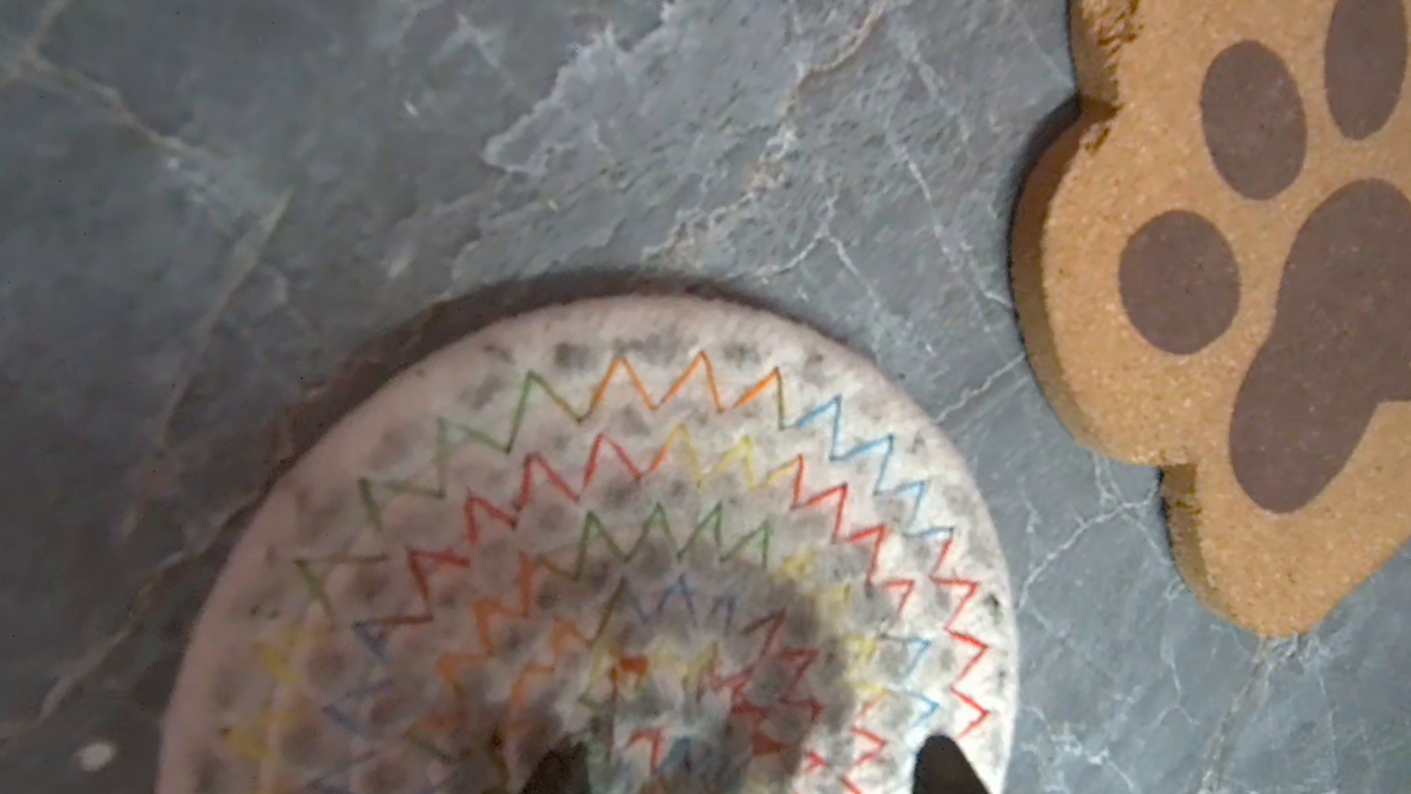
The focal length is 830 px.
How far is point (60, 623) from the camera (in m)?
0.08
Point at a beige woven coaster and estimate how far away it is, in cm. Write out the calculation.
Pixel: (587, 678)
Endpoints: (177, 674), (1017, 674)
Span in the image = 1017 - 177 = 840 px
Actual span ~ 10.3 cm
Depth = focal length * actual span / span in the image = 830 * 10.3 / 840 = 10.2 cm
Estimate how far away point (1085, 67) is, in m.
0.12
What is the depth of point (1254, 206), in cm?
12.9
